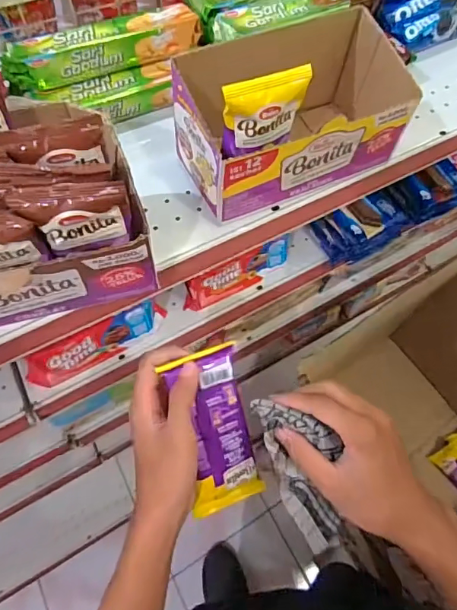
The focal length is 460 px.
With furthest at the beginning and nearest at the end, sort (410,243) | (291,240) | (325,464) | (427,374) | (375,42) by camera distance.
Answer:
(427,374) → (410,243) → (291,240) → (375,42) → (325,464)

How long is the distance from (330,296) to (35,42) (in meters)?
0.651

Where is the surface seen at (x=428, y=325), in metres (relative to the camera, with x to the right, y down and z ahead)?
(0.411, 0.039, 0.963)

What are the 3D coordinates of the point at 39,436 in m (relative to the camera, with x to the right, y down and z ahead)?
(-0.315, 0.213, 0.811)

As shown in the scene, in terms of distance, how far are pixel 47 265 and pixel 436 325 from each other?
0.820 meters

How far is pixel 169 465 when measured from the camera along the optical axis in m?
0.379

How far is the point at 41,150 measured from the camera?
12.40 inches

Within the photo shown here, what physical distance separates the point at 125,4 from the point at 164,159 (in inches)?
8.59

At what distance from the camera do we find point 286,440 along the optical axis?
0.412 meters

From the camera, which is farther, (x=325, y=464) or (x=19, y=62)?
(x=19, y=62)

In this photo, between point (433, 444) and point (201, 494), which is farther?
point (433, 444)

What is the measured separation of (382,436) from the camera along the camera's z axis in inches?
14.98

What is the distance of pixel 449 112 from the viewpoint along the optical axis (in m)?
0.545

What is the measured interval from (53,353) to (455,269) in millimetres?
676

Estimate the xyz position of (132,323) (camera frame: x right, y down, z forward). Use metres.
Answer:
(-0.119, 0.020, 0.583)

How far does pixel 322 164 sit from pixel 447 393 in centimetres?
75.9

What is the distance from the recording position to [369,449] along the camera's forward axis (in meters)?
0.377

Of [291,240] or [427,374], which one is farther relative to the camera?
[427,374]

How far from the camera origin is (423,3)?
0.577 m

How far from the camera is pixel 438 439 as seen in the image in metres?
1.009

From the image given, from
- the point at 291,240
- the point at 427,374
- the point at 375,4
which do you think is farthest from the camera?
the point at 427,374

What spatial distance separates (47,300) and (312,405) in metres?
0.239

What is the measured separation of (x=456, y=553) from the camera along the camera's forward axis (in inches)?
14.37
